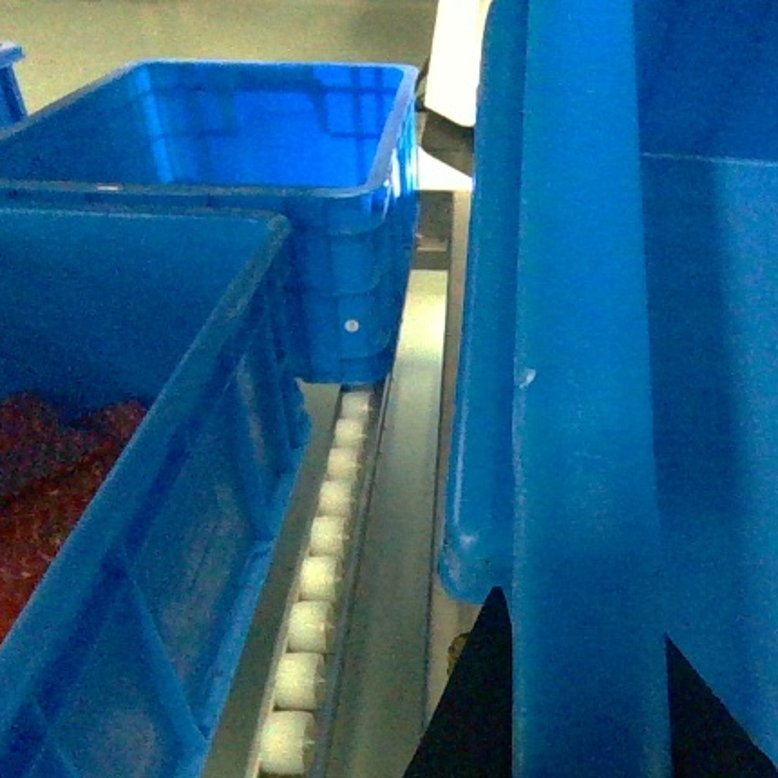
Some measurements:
How wide is the white roll at <290, 731>, for grasping purposes?
2.6cm
In three-dimensional space, how far apart are the blue box at <67, 764> and the white roll at <290, 731>?
15.3cm
